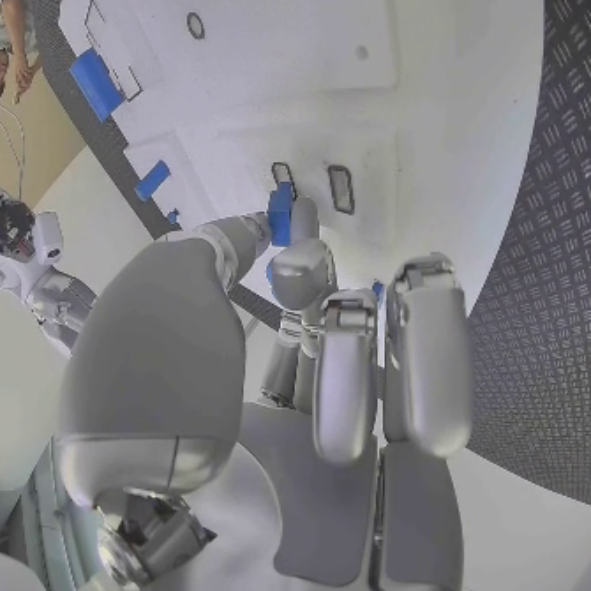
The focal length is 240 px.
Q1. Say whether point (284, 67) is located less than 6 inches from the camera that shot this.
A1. yes

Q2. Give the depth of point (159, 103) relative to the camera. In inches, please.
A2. about 5.8 inches

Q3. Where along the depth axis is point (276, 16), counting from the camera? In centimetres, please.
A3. about 6.4 centimetres

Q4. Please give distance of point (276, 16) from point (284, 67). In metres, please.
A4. about 0.018 metres

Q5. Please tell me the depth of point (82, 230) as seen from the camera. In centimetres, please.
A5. about 102.2 centimetres

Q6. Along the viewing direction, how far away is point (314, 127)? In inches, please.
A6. about 3.9 inches

